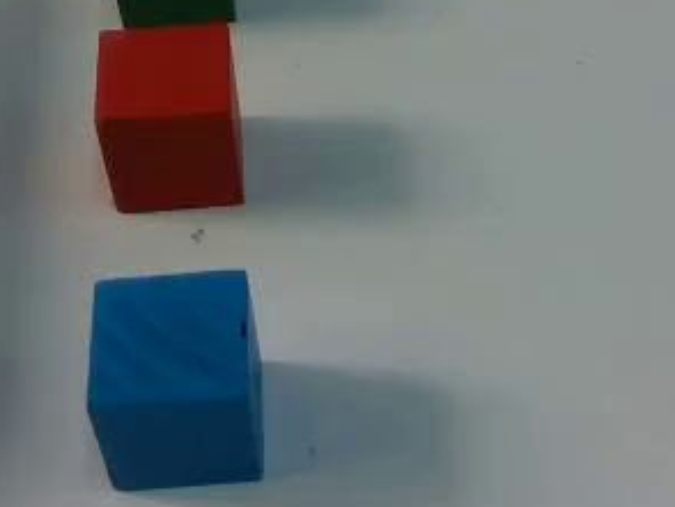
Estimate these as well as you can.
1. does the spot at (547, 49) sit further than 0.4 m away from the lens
Yes.
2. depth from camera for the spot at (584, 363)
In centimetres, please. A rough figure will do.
47 cm.
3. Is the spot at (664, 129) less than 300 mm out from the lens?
No.
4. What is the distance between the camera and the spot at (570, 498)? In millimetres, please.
439 mm.
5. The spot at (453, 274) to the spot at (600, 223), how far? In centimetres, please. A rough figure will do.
6 cm.
